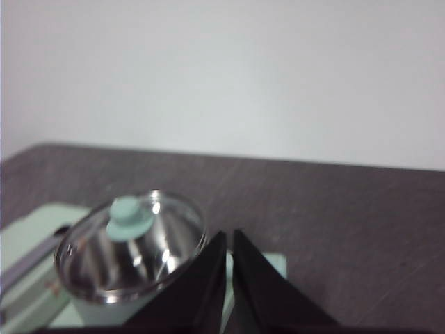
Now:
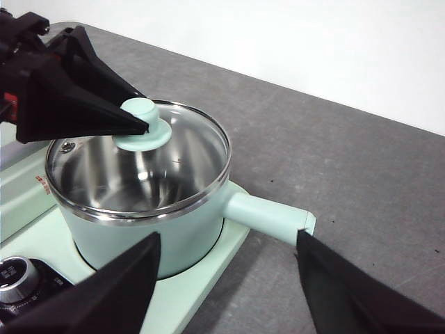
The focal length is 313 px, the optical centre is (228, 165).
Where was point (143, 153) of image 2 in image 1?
[134, 241]
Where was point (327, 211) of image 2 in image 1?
[304, 253]
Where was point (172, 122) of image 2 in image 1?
[154, 209]
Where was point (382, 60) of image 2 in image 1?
[315, 119]
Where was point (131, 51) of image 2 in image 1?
[103, 157]
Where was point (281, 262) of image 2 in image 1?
hidden
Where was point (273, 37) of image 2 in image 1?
[224, 120]
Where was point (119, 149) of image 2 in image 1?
[114, 242]
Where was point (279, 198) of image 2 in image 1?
hidden
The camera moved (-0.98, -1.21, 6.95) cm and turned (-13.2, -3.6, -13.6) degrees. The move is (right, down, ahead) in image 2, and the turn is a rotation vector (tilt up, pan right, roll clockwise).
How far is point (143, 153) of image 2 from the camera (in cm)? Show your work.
In image 1: (134, 241)
Lens distortion: small
Corrected for the turn = (134, 241) rotated by (13.2, 3.6, 13.6) degrees = (150, 147)
Disparity in x = 150 - 143 = 7 px, too small to triangulate
Estimated depth ~ 26.8 cm
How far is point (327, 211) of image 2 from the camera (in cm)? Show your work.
In image 1: (304, 253)
Lens distortion: small
Corrected for the turn = (304, 253) rotated by (13.2, 3.6, 13.6) degrees = (307, 197)
Disparity in x = 307 - 327 = -20 px
Pixels from centre = 307 - 228 = 79 px
Depth = (focal length * move right - pixels from centre * move ahead) / disparity = (313 * (-0.98) - 79 * 6.95) / (-20) = (-306.74 - 549.05) / (-20) = -855.79 / (-20) = 42.8 cm
